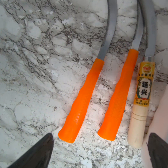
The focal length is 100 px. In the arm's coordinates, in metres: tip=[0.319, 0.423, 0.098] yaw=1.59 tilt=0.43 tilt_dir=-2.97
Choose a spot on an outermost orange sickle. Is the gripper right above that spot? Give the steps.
Outermost orange sickle: pixel (81, 99)
Going straight down, the gripper lands at: (101, 110)
Gap right in the picture ≈ -0.034 m
Gap up in the picture ≈ 0.022 m
Picture right, in the arm's axes = (cos(yaw), sin(yaw)) = (cos(1.59), sin(1.59)) = (-0.019, 1.000)
Picture up, in the arm's axes = (-sin(yaw), cos(yaw)) = (-1.000, -0.019)
Move = gap right × picture right + gap up × picture up = -0.034 × (-0.019, 1.000) + 0.022 × (-1.000, -0.019) = (-0.021, -0.034) m
Goal = tip + move = (0.319, 0.423) + (-0.021, -0.034) = (0.298, 0.389) m
Distance to move = √((-0.021)² + (-0.034)²) = 0.040 m
Lined up (within 0.02 m)? 0.040 ≥ 0.02, so no
